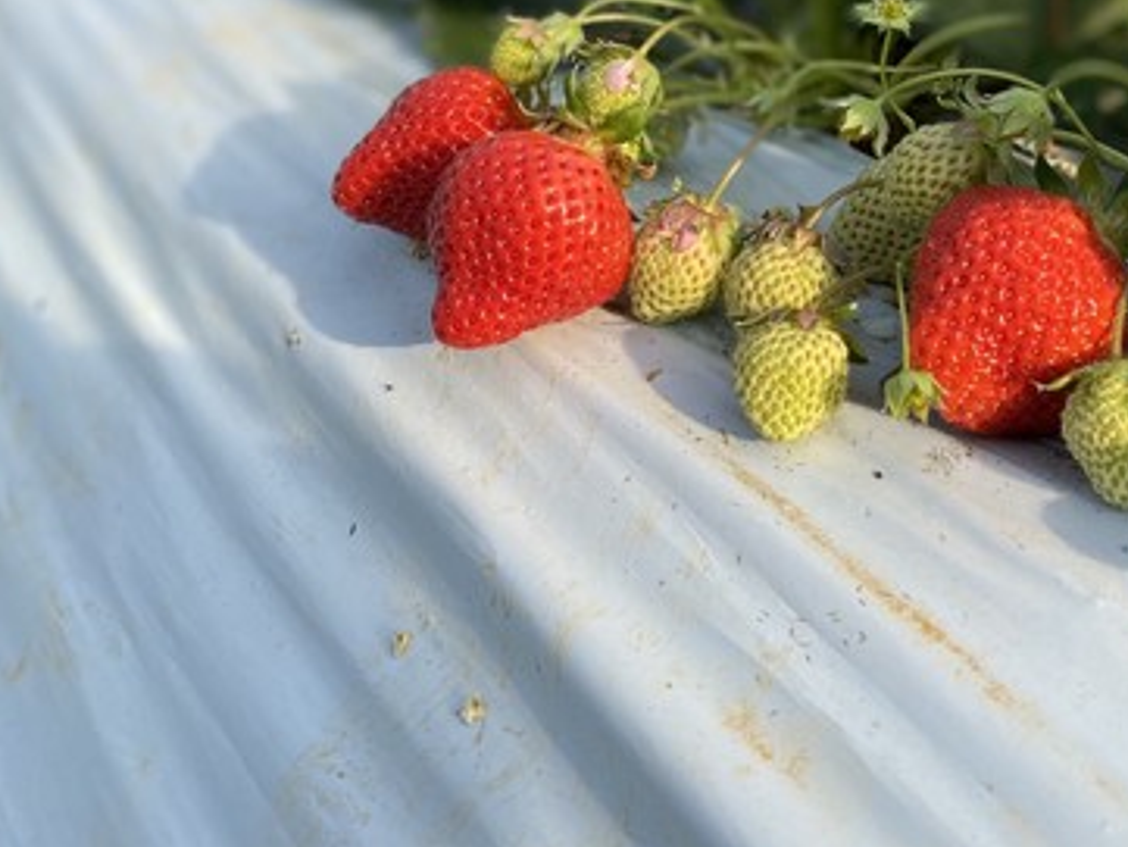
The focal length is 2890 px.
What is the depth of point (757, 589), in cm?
42.6
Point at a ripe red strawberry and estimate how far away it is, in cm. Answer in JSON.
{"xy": [1010, 307], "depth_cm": 43.7}
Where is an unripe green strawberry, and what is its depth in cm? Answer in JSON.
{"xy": [904, 198], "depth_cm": 46.8}
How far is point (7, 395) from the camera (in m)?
0.577
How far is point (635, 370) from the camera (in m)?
0.471
